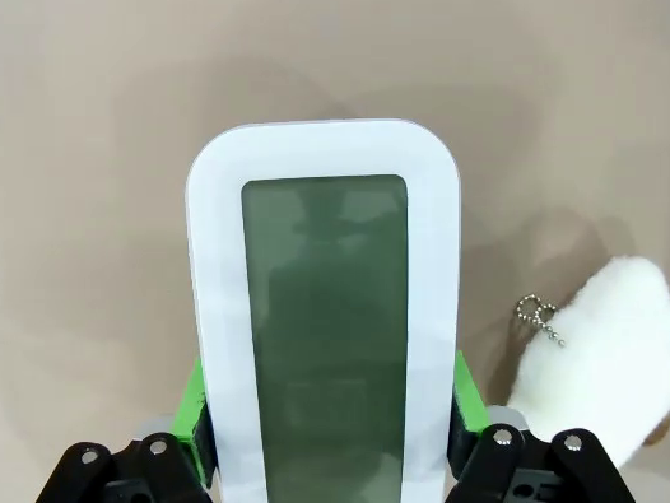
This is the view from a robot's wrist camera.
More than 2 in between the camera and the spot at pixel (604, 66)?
Yes

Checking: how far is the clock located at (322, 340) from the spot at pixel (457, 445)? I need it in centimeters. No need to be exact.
5 cm

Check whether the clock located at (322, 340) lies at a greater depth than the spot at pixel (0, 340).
No

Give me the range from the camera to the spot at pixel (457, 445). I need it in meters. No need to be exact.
0.11 m

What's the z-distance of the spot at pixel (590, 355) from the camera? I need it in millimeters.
133 mm

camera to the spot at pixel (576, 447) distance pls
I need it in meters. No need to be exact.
0.09 m

